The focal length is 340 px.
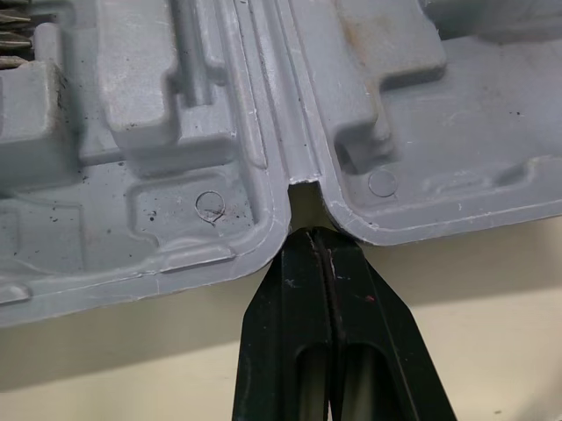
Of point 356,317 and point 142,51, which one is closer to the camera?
point 356,317

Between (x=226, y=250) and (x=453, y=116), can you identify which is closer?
(x=226, y=250)

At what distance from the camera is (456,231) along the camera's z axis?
80mm

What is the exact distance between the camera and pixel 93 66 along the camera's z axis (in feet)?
0.336

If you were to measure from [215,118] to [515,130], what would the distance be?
91 millimetres

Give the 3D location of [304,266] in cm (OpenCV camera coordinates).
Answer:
(0.4, 1.2, 7.2)

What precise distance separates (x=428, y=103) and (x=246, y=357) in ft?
0.299

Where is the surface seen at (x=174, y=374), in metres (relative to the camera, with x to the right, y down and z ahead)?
(-0.030, 0.046, 0.096)

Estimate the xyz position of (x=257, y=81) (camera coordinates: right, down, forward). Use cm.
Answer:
(-0.7, -3.4, 9.0)

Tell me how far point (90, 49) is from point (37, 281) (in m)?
0.071

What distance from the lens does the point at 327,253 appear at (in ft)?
0.247

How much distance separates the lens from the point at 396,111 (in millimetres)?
104

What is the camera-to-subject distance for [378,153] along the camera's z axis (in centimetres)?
9.9

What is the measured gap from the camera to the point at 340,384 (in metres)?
0.061

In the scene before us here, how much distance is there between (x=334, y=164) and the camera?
0.084 m

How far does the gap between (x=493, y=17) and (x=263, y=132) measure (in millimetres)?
87

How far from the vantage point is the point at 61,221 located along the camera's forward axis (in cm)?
9.6

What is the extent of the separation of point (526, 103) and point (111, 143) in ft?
0.421

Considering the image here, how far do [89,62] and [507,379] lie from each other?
6.11 inches

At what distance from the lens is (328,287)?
0.067 m
